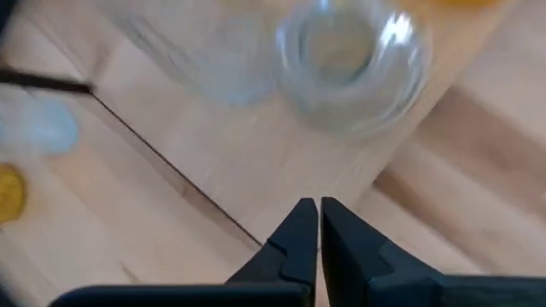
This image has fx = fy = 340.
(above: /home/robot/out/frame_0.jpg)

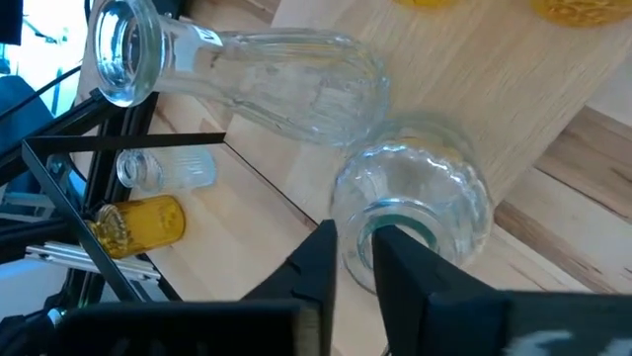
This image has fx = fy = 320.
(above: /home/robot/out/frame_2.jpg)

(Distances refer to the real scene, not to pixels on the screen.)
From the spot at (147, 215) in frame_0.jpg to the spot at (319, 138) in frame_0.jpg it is 178 mm.
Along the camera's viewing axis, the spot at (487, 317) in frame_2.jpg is 41 mm out.
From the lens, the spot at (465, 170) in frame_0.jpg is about 220 mm away.
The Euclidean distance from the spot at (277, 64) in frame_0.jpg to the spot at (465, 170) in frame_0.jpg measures 142 mm.
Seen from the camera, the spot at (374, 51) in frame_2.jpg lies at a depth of 201 mm.
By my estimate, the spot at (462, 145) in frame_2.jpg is 179 mm from the camera.
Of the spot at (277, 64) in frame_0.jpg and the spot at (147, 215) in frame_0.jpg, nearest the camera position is the spot at (277, 64) in frame_0.jpg.
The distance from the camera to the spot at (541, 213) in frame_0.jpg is 207 mm.
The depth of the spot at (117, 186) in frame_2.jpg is 437 mm.
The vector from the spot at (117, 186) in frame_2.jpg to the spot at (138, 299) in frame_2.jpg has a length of 374 mm.
